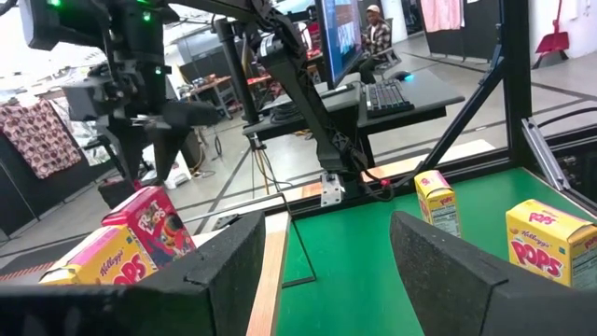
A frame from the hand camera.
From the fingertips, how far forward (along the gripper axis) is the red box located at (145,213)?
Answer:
The approach-axis offset between the TCP and the red box located at (145,213) is 23.8 centimetres.
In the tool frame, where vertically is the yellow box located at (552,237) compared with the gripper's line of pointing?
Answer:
Viewed through the wrist-mounted camera, the yellow box located at (552,237) is displaced vertically from the gripper's boresight by 11.7 centimetres down.
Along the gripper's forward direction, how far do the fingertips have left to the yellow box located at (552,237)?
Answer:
Along the tool axis, the yellow box located at (552,237) sits beyond the tool tip by 17.5 centimetres.
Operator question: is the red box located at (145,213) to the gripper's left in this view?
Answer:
Yes
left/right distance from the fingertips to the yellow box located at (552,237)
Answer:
The side offset from the fingertips to the yellow box located at (552,237) works out to 25.2 centimetres to the right.
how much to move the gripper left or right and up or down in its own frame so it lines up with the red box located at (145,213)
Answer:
The sideways and vertical offset from the gripper's axis to the red box located at (145,213) is 20.5 centimetres to the left and 12.3 centimetres down.
